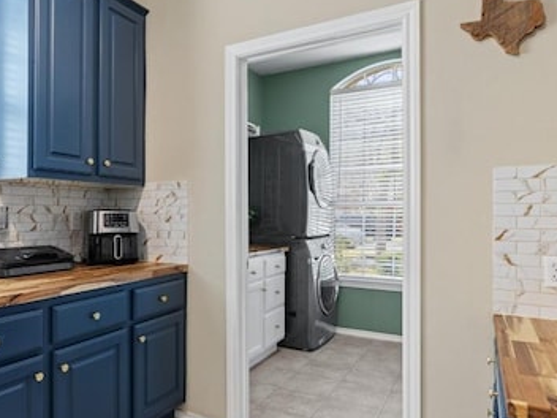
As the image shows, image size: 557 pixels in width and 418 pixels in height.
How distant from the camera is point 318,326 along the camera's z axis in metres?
3.99

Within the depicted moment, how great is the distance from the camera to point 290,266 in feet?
12.8

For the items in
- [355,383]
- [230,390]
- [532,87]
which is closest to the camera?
[532,87]

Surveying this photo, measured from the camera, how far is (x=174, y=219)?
8.31 feet

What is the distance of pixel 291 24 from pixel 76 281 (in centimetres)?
162

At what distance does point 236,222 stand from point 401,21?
1.23 m

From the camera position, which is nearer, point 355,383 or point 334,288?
point 355,383

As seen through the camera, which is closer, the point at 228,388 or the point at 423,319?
the point at 423,319

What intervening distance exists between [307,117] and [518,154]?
300 cm

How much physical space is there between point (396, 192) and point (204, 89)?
2427 mm

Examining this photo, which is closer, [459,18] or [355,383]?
[459,18]

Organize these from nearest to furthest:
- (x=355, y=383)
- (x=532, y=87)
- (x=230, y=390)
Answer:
(x=532, y=87)
(x=230, y=390)
(x=355, y=383)

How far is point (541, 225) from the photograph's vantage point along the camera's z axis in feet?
5.90

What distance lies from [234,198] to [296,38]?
2.84ft

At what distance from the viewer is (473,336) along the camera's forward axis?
6.25ft

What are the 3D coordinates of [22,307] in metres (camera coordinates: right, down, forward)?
(-0.97, 0.37, 1.53)

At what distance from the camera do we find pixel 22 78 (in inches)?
74.9

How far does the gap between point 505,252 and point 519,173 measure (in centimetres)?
31

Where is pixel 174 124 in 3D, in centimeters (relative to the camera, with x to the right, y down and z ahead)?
(-62, -50, 254)

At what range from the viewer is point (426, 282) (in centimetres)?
198

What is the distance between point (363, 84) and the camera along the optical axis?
4482 millimetres

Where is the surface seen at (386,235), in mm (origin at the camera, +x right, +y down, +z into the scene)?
(1000, 253, 4369)

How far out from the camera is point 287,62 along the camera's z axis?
4.50 m
